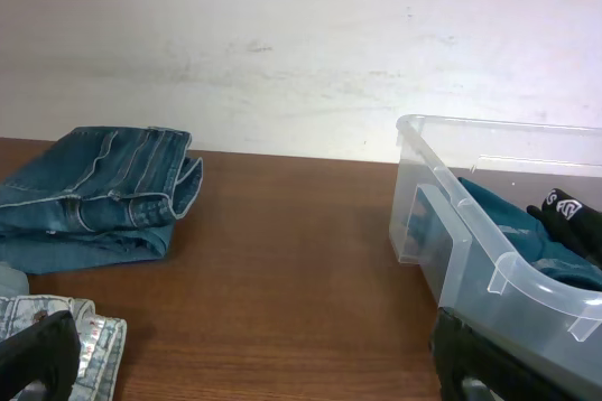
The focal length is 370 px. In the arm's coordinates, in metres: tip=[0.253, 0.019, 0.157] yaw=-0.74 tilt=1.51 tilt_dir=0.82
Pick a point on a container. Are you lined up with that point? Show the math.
Container: pixel (546, 318)
Going straight down, the gripper lands: below the image
Gap right in the image ≈ 0.145 m
Gap up in the image ≈ 0.058 m
Image right, in the arm's axes = (cos(yaw), sin(yaw)) = (cos(-0.74), sin(-0.74)) = (0.738, -0.674)
Image up, in the arm's axes = (-sin(yaw), cos(yaw)) = (0.674, 0.738)
Move = gap right × image right + gap up × image up = 0.145 × (0.738, -0.674) + 0.058 × (0.674, 0.738) = (0.146, -0.055) m
Target = tip + move = (0.253, 0.019) + (0.146, -0.055) = (0.399, -0.036) m
Length of the move = √(0.146² + (-0.055)²) = 0.156 m
Lined up (within 0.02 m)? 0.156 ≥ 0.02, so no
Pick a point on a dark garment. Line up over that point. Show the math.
Dark garment: pixel (579, 226)
Going straight down, the gripper lands: below the image
Gap right in the image ≈ 0.299 m
Gap up in the image ≈ 0.207 m
Image right, in the arm's axes = (cos(yaw), sin(yaw)) = (cos(-0.74), sin(-0.74)) = (0.738, -0.674)
Image up, in the arm's axes = (-sin(yaw), cos(yaw)) = (0.674, 0.738)
Move = gap right × image right + gap up × image up = 0.299 × (0.738, -0.674) + 0.207 × (0.674, 0.738) = (0.360, -0.049) m
Target = tip + move = (0.253, 0.019) + (0.360, -0.049) = (0.613, -0.030) m
Length of the move = √(0.360² + (-0.049)²) = 0.363 m
Already lined up (within 0.02 m)? 0.363 ≥ 0.02, so no
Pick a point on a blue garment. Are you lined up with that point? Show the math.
Blue garment: pixel (83, 212)
Going straight down, the gripper lands: below the image
Gap right in the image ≈ -0.160 m
Gap up in the image ≈ 0.229 m
Image right, in the arm's axes = (cos(yaw), sin(yaw)) = (cos(-0.74), sin(-0.74)) = (0.738, -0.674)
Image up, in the arm's axes = (-sin(yaw), cos(yaw)) = (0.674, 0.738)
Move = gap right × image right + gap up × image up = -0.160 × (0.738, -0.674) + 0.229 × (0.674, 0.738) = (0.036, 0.277) m
Target = tip + move = (0.253, 0.019) + (0.036, 0.277) = (0.289, 0.296) m
Length of the move = √(0.036² + 0.277²) = 0.279 m
Lined up (within 0.02 m)? 0.279 ≥ 0.02, so no
